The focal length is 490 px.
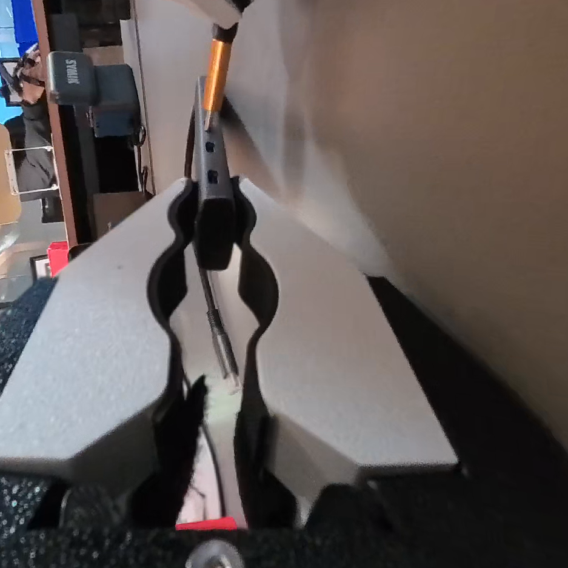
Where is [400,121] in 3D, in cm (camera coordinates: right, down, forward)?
(2.1, -3.2, 9.6)

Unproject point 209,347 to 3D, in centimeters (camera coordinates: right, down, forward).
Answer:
(-5.1, 3.9, 31.4)

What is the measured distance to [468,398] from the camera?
0.080 meters

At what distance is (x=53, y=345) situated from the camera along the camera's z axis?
0.251ft

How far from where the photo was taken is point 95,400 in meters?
0.070

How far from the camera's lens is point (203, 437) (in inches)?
14.95

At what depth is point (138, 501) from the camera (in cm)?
24.4

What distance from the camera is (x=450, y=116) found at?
0.084 m

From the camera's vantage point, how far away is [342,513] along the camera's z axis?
6.3 cm

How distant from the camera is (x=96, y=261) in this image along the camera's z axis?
0.311 feet

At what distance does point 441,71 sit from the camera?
3.31 inches
